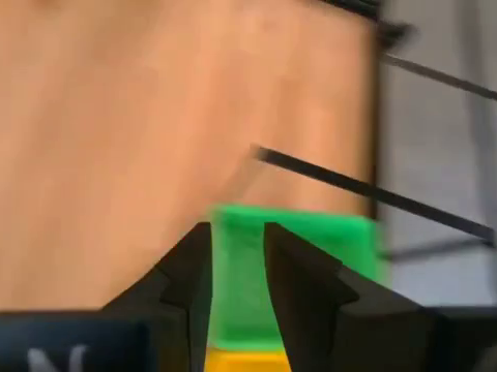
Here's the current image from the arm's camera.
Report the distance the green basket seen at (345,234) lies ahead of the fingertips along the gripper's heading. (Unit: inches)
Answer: The green basket seen at (345,234) is 8.1 in ahead.
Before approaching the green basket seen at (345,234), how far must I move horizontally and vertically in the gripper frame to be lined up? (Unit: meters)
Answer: Aligning the claw with the green basket seen at (345,234) in the end effector's frame takes 0.130 m to the right and 0.109 m down.
